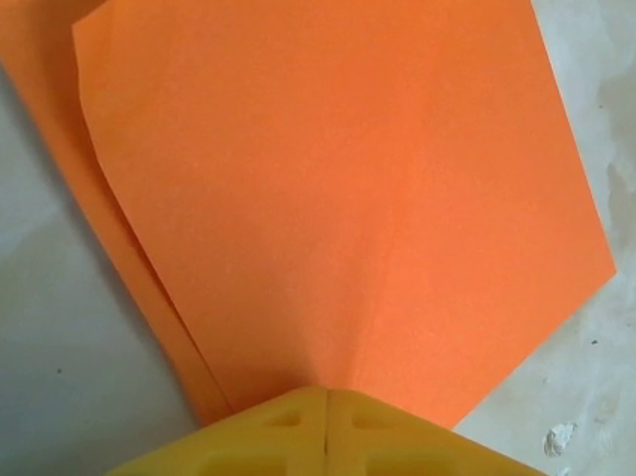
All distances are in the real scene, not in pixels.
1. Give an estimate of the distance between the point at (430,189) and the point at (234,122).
3.8 cm
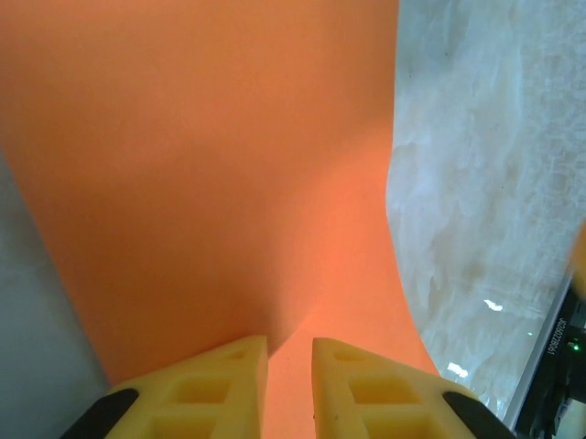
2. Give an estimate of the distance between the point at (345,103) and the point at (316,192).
2.9 cm
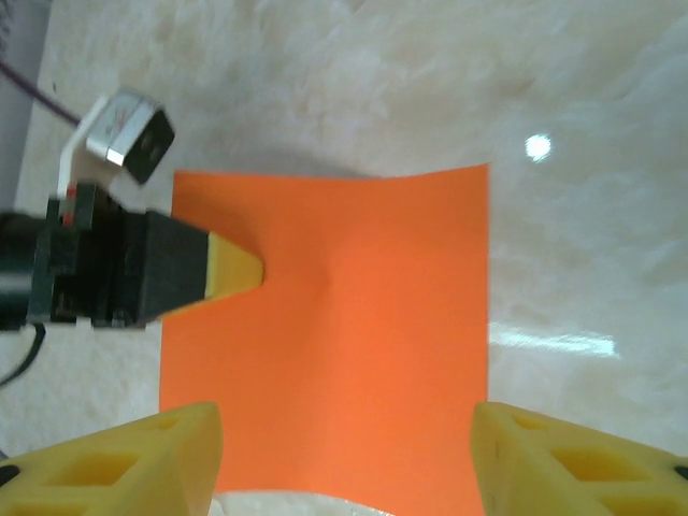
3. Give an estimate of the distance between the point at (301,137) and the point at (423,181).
10.4 cm
